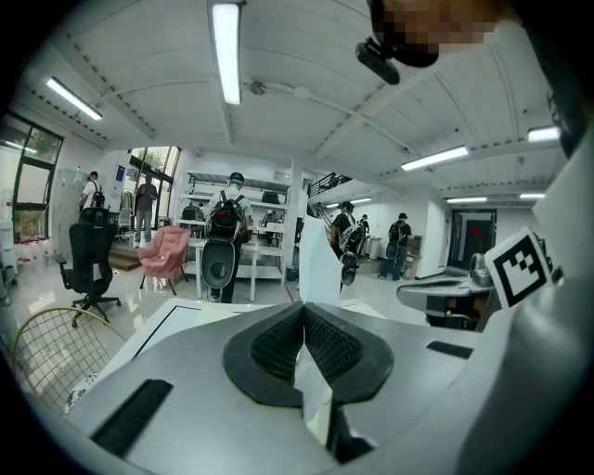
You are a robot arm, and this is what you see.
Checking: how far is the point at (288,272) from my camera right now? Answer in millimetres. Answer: about 2814 mm
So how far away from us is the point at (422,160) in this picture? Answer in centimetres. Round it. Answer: about 175 cm
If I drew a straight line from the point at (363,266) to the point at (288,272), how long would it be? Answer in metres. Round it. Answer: about 2.43 m
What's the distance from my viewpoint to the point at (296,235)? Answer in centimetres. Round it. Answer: about 464 cm
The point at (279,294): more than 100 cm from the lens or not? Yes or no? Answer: yes
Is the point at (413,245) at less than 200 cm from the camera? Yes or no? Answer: no
